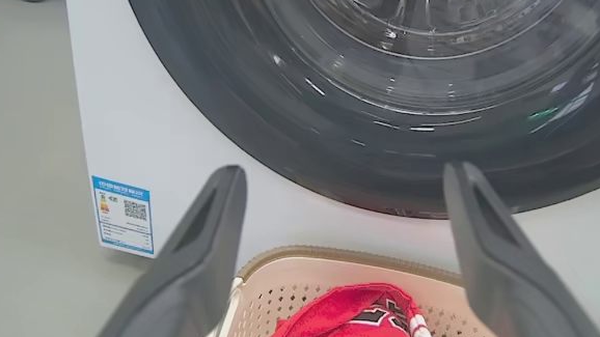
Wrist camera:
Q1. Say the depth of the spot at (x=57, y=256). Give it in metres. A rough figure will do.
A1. 0.58 m

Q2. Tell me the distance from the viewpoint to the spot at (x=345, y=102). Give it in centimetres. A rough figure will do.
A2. 43 cm

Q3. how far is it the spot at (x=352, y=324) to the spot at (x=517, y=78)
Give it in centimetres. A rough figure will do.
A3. 25 cm

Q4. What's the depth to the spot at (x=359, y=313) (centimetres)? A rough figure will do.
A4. 46 cm

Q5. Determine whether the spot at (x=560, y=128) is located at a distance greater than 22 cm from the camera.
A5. yes

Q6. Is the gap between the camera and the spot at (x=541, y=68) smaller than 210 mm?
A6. no

